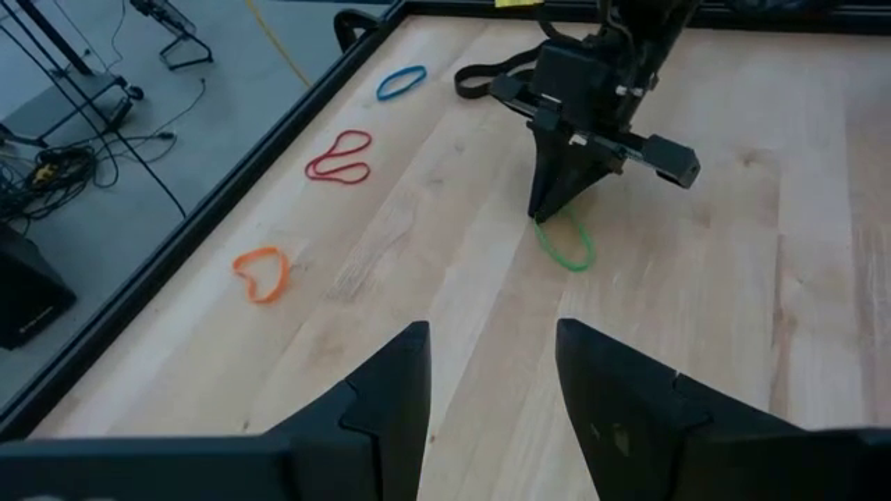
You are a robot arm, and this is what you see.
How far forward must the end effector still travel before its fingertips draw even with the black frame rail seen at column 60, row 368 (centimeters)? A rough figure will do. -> 20 cm forward.
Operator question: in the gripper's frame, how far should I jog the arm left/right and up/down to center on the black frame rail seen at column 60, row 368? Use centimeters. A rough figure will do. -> The gripper should go 32 cm to the left and 15 cm down.
